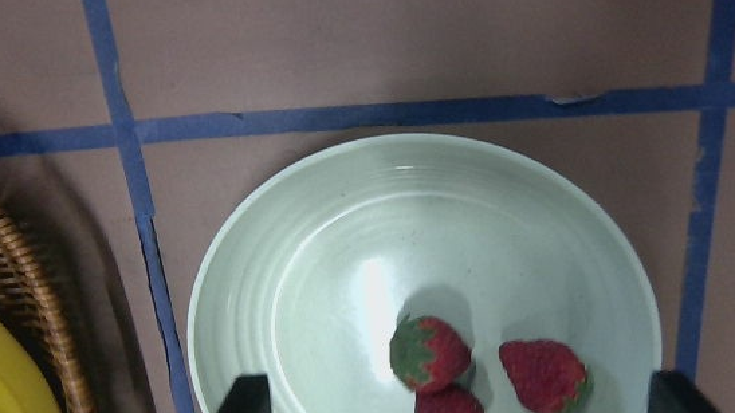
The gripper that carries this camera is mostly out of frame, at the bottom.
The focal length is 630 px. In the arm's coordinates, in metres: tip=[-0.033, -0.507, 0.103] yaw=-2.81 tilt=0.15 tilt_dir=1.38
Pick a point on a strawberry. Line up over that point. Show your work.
Strawberry: at (546, 372)
Spot straight below the gripper: (465, 249)
Error right in the image ~ 0.034 m
Error up in the image ~ -0.047 m
Image right, in the arm's axes = (cos(yaw), sin(yaw)) = (cos(-2.81), sin(-2.81)) = (-0.946, -0.326)
Image up, in the arm's axes = (-sin(yaw), cos(yaw)) = (0.326, -0.946)
Move = error right * image right + error up * image up = 0.034 * (-0.946, -0.326) + (-0.047) * (0.326, -0.946) = (-0.047, 0.033) m
New position = tip + move = (-0.033, -0.507) + (-0.047, 0.033) = (-0.080, -0.474) m
Distance to move = sqrt((-0.047)**2 + 0.033**2) = 0.057 m
Lined up already (within 0.02 m)? 0.057 >= 0.02, so no
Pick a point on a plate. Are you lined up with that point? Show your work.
Plate: at (380, 229)
Spot straight below the gripper: (465, 249)
Error right in the image ~ -0.035 m
Error up in the image ~ 0.008 m
Image right, in the arm's axes = (cos(yaw), sin(yaw)) = (cos(-2.81), sin(-2.81)) = (-0.946, -0.326)
Image up, in the arm's axes = (-sin(yaw), cos(yaw)) = (0.326, -0.946)
Move = error right * image right + error up * image up = -0.035 * (-0.946, -0.326) + 0.008 * (0.326, -0.946) = (0.036, 0.004) m
New position = tip + move = (-0.033, -0.507) + (0.036, 0.004) = (0.003, -0.503) m
Distance to move = sqrt(0.036**2 + 0.004**2) = 0.036 m
Lined up (within 0.02 m)? 0.036 >= 0.02, so no
